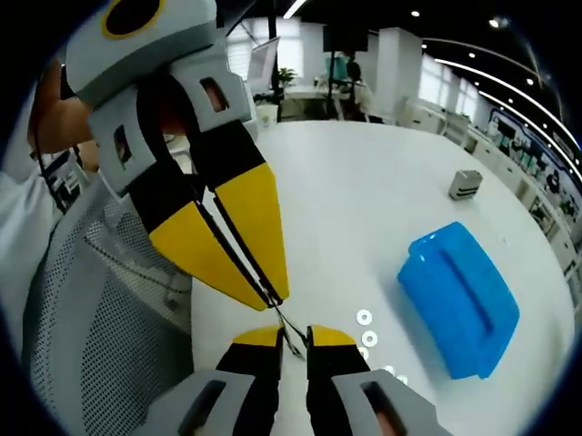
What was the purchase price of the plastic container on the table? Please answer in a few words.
The photo cannot show that.
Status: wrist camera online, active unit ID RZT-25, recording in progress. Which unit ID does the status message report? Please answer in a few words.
RZT-25
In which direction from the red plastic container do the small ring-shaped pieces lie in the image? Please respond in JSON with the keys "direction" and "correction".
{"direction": "left", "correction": "The plastic container is blue, not red."}
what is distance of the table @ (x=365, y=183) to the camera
Looks like 33.4 cm.
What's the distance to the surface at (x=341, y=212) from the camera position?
27.7 cm, roughly.
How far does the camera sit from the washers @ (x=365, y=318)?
17.0 cm or so.
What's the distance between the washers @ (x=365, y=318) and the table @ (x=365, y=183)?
Roughly 25.0 cm in a straight line.
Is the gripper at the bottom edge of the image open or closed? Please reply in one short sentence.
The gripper is nearly closed, with its tips close together.
